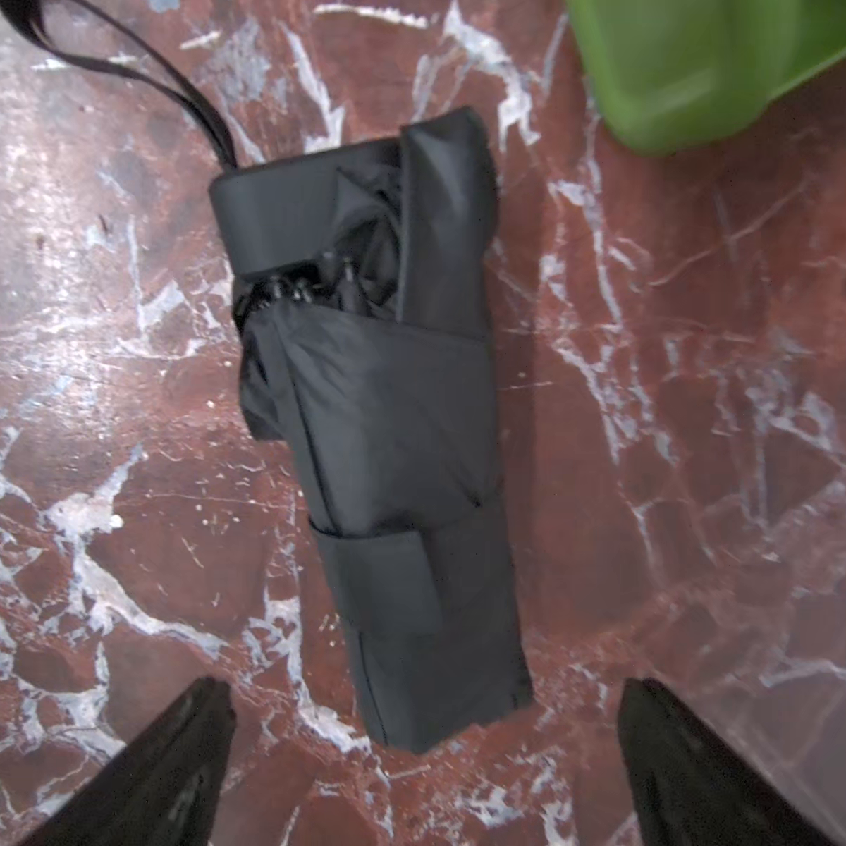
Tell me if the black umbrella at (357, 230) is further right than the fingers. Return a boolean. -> false
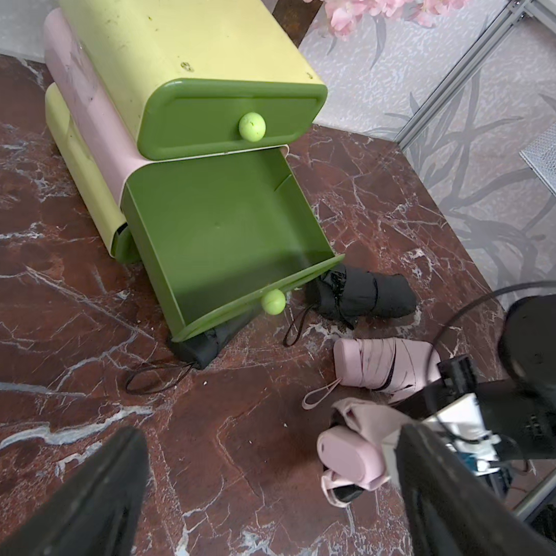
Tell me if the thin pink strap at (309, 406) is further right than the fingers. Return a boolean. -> true
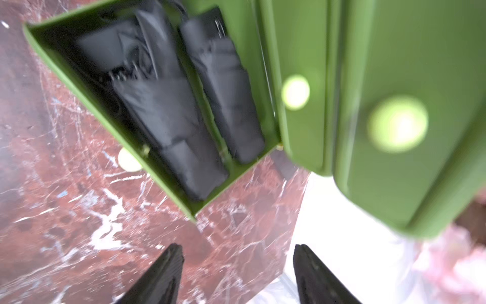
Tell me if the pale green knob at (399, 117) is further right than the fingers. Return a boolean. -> true
